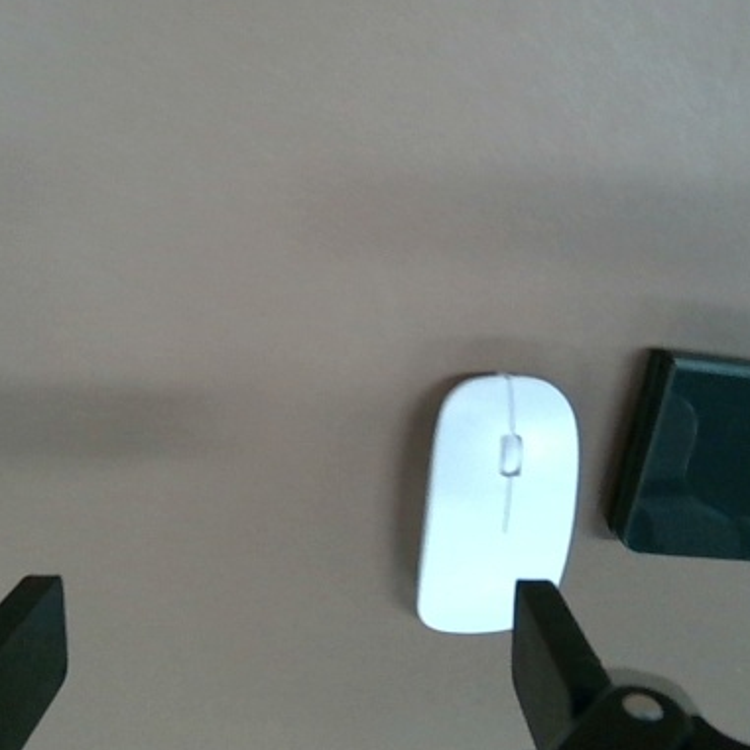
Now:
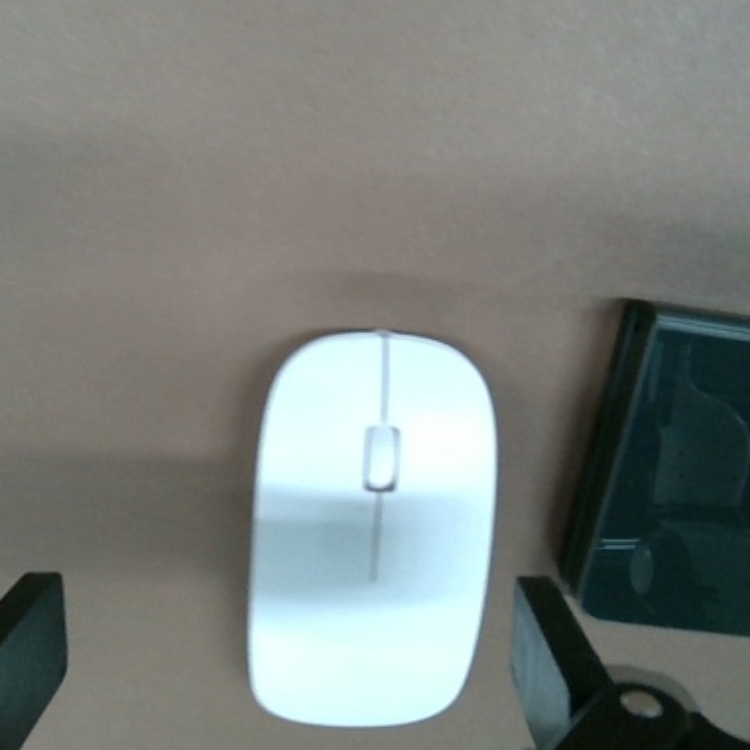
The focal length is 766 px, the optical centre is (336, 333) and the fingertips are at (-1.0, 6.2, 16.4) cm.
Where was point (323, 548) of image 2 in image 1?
[473, 513]
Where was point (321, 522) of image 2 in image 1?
[473, 497]
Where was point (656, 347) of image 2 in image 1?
[674, 381]
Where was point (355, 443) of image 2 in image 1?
[494, 446]
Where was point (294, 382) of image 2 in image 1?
[453, 412]
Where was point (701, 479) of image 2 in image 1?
[698, 463]
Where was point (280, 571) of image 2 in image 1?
[445, 529]
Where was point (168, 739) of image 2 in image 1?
[353, 649]
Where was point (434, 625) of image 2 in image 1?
[540, 558]
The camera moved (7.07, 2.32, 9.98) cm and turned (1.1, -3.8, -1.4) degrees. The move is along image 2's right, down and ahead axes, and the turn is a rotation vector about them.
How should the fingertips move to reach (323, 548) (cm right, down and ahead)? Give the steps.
In image 1: (473, 513)
Lens distortion: small
Without the rotation = (473, 513) rotated by (-1.1, 3.8, 1.4) degrees = (522, 535)
Parallax in x = 522 − 323 = 199 px
Pixels from centre = 522 − 336 = 186 px
Depth = (focal length × move right − pixels from centre × move ahead) / parallax = (766 × 7.07 − 186 × 9.98) / 199 = (5415.62 − 1856.28) / 199 = 3559.34 / 199 = 17.9 cm
Right of the camera = (x − centre x) × depth / focal length = (323 − 336) × 17.9 / 766 = -0.3 cm
Down from the camera = (y − centre y) × depth / focal length = (548 − 333) × 17.9 / 766 = 5.0 cm
Offset = (right, down, depth) − fingertips = (-0.3, 5.0, 17.9) − (-1.0, 6.2, 16.4) = (0.7, -1.2, 1.5) cm
If I closed now, would that point be between the fingertips? no
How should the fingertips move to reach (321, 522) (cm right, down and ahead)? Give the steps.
In image 1: (473, 497)
Lens distortion: small
Without the rotation = (473, 497) rotated by (-1.1, 3.8, 1.4) degrees = (523, 519)
Parallax in x = 523 − 321 = 202 px
Pixels from centre = 523 − 336 = 187 px
Depth = (focal length × move right − pixels from centre × move ahead) / parallax = (766 × 7.07 − 187 × 9.98) / 202 = (5415.62 − 1866.26) / 202 = 3549.36 / 202 = 17.6 cm
Right of the camera = (x − centre x) × depth / focal length = (321 − 336) × 17.6 / 766 = -0.3 cm
Down from the camera = (y − centre y) × depth / focal length = (522 − 333) × 17.6 / 766 = 4.3 cm
Offset = (right, down, depth) − fingertips = (-0.3, 4.3, 17.6) − (-1.0, 6.2, 16.4) = (0.7, -1.9, 1.2) cm
If I closed now, would that point be between the fingertips? maybe
